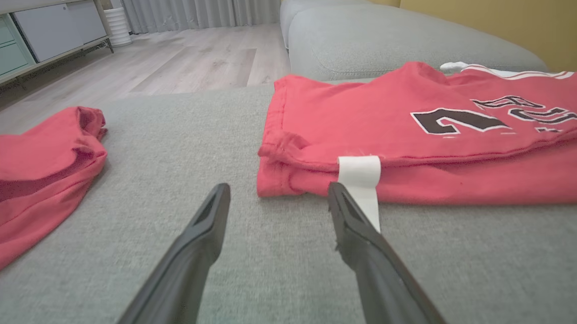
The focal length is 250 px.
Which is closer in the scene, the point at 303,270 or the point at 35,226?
the point at 303,270

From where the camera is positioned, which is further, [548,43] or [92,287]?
[548,43]

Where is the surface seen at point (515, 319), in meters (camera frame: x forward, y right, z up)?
(0.111, 0.106, -0.074)

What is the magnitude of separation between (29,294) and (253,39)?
2.748 metres

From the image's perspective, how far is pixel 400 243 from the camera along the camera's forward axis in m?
0.141

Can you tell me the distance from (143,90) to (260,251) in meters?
1.644

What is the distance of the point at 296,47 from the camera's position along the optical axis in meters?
0.988

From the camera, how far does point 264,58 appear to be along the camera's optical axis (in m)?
1.904

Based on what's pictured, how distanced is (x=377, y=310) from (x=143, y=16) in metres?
4.137

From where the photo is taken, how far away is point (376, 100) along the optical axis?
0.911 ft

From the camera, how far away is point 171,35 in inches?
119.02

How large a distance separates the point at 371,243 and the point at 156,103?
0.350 m

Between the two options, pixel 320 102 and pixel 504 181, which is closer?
pixel 504 181

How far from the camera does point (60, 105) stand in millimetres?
1339

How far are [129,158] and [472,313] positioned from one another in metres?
0.267

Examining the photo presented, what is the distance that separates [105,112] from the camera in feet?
1.067

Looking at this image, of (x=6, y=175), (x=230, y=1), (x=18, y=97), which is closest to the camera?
(x=6, y=175)

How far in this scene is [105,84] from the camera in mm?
1583

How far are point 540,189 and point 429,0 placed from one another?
1300 millimetres

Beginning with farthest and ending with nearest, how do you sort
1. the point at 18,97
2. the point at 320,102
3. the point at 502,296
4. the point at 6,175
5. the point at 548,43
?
the point at 18,97, the point at 548,43, the point at 320,102, the point at 6,175, the point at 502,296

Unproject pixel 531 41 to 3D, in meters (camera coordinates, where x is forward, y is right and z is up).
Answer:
(0.648, 0.637, 0.317)

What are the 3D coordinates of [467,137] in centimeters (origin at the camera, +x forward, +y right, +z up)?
(19.2, 13.7, 1.9)

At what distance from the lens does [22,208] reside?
152 mm
